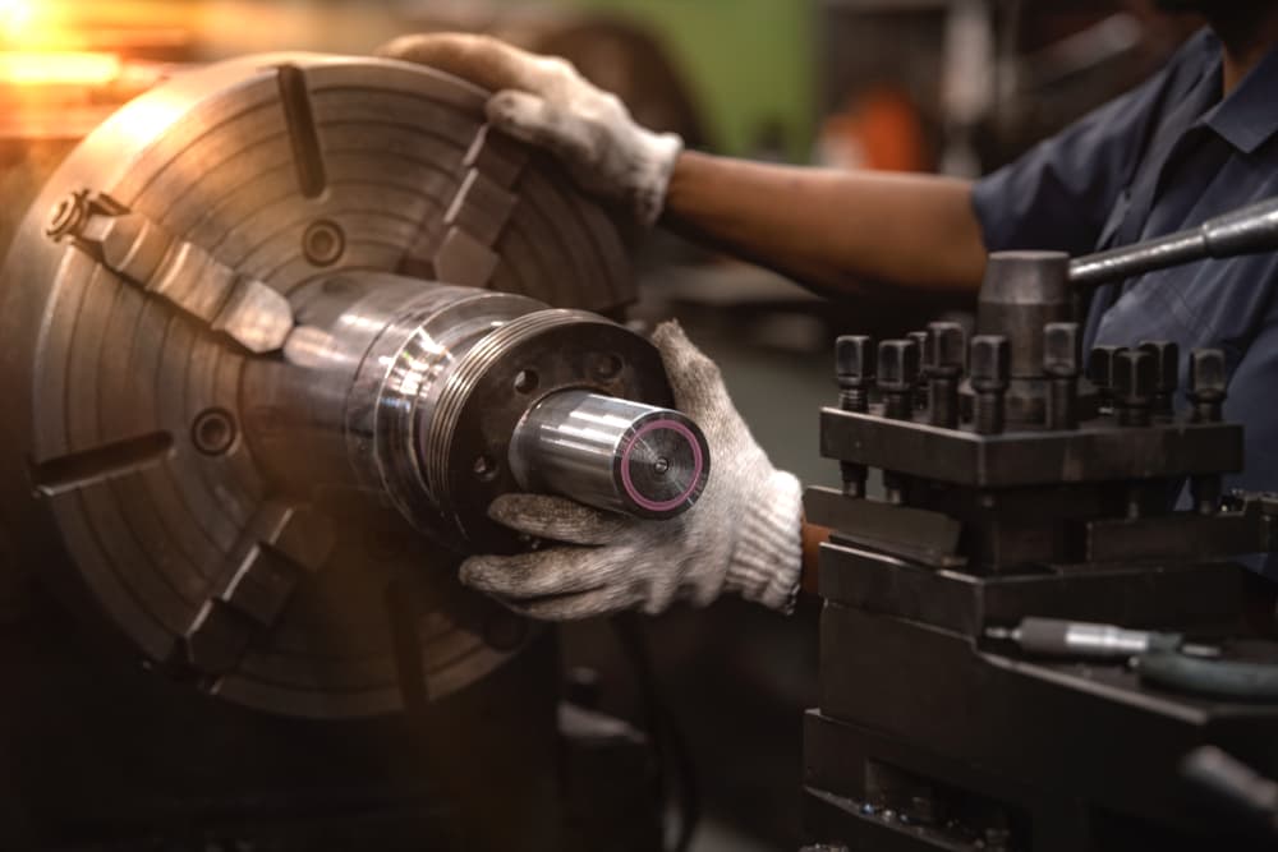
**Question:** The hex bolt near (854, 396) less wide than 3cm?
**Answer:** yes

**Question:** Between the hex bolt near (854, 396) and the cylindrical metal workpiece near (610, 455), how far is it? Reply in plain English.
**Answer:** That's roughly 12.5cm.

**Question:** How about the cylindrical metal workpiece near (610, 455), does it exceed 2.8cm across?
**Answer:** yes

